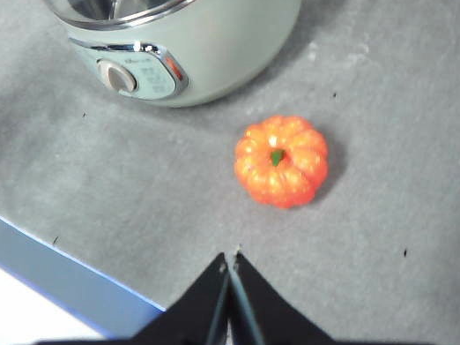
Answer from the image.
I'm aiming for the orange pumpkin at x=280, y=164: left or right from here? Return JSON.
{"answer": "right"}

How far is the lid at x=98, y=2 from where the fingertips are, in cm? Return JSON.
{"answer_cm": 42.0}

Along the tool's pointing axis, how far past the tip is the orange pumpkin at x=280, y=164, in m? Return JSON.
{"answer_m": 0.194}

